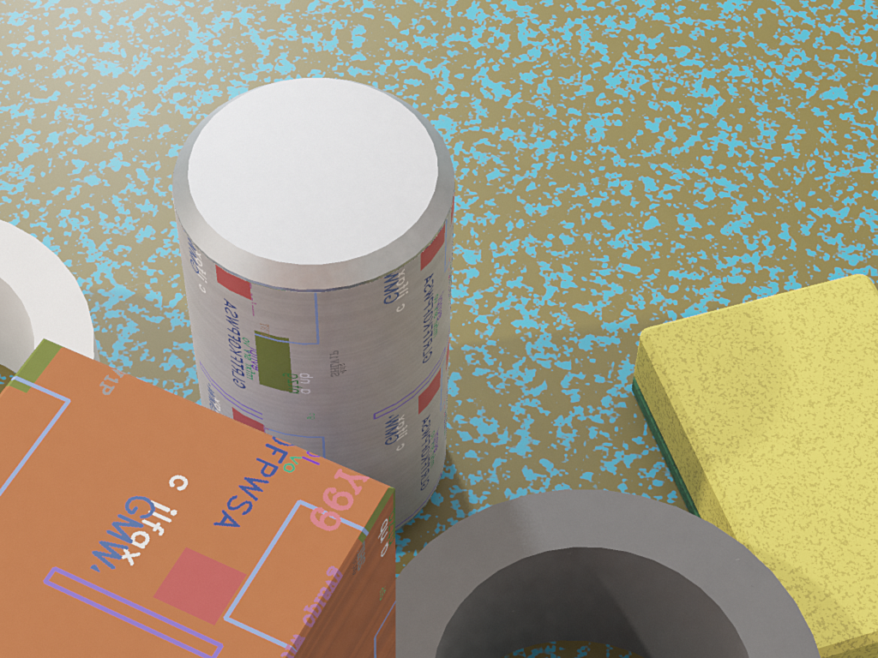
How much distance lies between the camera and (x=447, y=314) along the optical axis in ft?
1.601

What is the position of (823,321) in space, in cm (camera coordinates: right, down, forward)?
(10.8, -0.2, 55.1)

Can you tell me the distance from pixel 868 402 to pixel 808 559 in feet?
0.178

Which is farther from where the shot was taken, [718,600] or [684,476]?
[684,476]

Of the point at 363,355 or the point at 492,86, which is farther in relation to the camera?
the point at 492,86

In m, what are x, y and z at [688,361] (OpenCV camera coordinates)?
(0.069, 0.009, 0.542)

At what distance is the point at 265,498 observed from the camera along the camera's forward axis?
0.923 feet

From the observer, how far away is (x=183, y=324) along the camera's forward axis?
22.91 inches

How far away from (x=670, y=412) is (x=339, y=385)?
11.1cm

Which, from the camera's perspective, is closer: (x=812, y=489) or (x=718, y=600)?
(x=718, y=600)

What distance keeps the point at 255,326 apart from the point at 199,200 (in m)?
0.032

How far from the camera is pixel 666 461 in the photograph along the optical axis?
0.553 meters

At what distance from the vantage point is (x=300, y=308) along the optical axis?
446mm

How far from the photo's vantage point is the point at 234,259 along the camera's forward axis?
0.443m

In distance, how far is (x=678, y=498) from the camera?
54.8 centimetres

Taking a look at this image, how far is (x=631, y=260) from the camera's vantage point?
600mm

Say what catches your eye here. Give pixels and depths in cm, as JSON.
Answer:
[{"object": "can", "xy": [324, 275], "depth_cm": 44.0}]

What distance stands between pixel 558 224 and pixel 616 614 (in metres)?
0.146
